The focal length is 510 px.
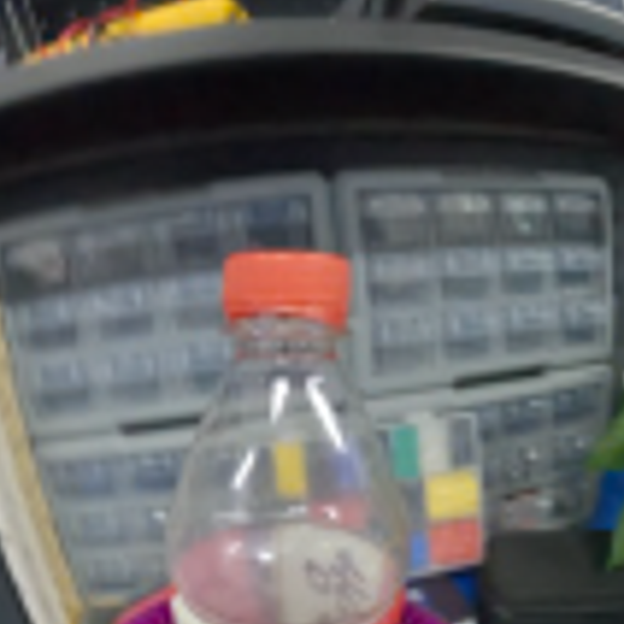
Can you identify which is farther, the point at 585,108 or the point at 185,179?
the point at 185,179

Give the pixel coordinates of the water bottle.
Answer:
(285,585)

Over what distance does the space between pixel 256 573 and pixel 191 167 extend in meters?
0.498

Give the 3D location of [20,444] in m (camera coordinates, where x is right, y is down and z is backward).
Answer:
(-0.231, 0.099, -0.351)

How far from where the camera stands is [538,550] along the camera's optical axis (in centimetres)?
36.6

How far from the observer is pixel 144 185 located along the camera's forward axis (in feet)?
1.712

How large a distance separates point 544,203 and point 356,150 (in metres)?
0.216

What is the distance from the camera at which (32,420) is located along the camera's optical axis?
1.243 feet

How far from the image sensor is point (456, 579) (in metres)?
0.422

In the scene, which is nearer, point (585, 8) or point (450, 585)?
point (585, 8)

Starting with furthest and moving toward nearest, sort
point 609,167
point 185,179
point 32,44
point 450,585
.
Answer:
1. point 609,167
2. point 185,179
3. point 32,44
4. point 450,585

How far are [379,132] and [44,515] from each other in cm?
49.6

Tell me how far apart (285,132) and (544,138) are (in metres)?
0.311

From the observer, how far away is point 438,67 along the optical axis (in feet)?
0.954

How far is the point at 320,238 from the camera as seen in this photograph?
1.307 feet

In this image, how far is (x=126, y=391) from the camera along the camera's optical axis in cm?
39.3

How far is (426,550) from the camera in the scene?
1.250 feet

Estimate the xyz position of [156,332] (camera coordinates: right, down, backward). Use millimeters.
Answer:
(-122, 14, -392)
